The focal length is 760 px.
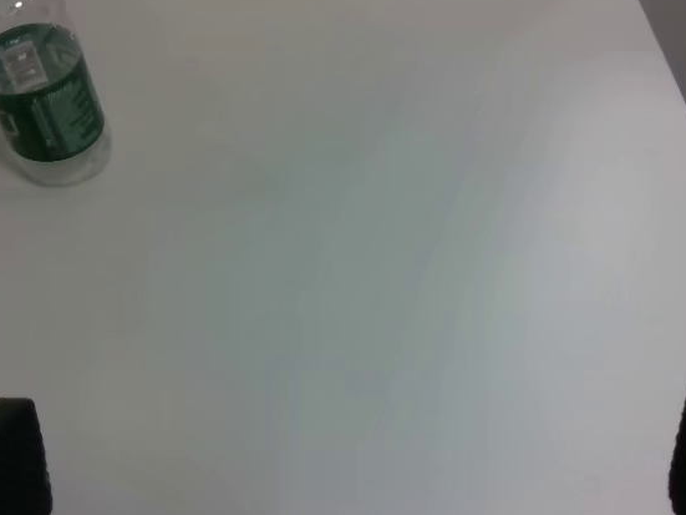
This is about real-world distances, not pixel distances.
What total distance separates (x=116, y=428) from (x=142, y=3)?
1.142 ft

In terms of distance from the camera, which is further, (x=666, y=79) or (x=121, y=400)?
(x=666, y=79)

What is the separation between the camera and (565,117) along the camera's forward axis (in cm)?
52.3

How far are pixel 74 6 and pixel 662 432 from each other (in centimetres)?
48.2

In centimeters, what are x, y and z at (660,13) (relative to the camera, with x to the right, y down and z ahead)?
(29.7, -22.8, 71.8)

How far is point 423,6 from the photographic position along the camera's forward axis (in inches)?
23.54

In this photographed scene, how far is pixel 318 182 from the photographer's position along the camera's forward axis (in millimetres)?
468

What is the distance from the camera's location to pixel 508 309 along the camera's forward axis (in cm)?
41.6

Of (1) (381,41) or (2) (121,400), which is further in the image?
(1) (381,41)

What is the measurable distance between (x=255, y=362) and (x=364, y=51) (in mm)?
272

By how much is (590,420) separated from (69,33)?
1.064ft

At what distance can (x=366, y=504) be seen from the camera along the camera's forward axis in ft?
1.117

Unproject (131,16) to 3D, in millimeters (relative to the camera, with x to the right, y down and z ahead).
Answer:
(-154, -175, 562)

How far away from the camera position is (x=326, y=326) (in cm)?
40.1

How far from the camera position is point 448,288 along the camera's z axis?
422mm

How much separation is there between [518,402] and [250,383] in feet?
0.440

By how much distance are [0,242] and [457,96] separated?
0.307 m

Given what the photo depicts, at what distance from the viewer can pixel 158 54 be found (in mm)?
536

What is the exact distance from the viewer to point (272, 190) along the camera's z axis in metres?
0.461

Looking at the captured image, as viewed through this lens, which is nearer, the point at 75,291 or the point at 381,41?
the point at 75,291

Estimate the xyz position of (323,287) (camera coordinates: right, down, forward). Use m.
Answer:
(-0.011, 0.016, 0.417)
